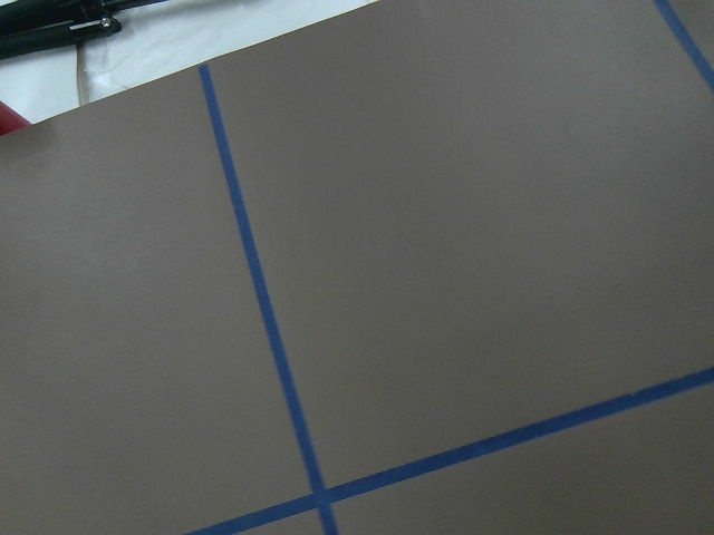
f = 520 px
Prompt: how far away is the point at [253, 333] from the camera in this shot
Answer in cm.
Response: 40.6 cm.

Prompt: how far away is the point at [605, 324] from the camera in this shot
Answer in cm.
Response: 37.7 cm.

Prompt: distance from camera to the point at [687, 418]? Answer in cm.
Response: 35.2 cm.

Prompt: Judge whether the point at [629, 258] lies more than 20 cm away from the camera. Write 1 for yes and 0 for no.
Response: 1

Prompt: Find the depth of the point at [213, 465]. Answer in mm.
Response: 381 mm.

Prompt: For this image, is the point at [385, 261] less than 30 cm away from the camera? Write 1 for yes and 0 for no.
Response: 0

